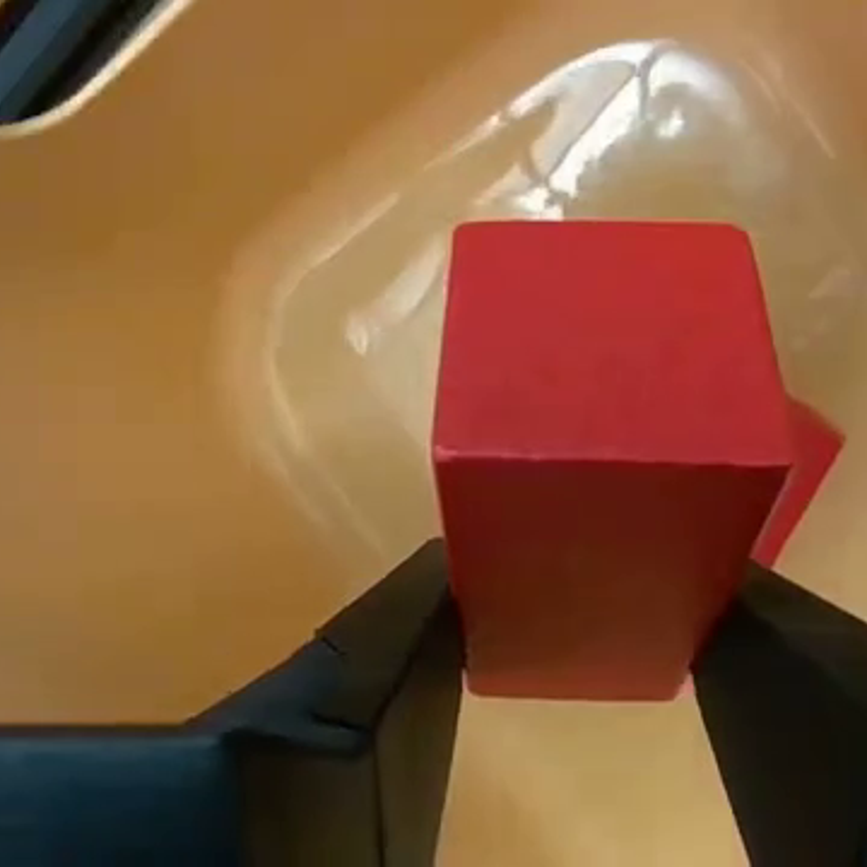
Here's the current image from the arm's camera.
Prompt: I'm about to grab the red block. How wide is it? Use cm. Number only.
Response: 3.0

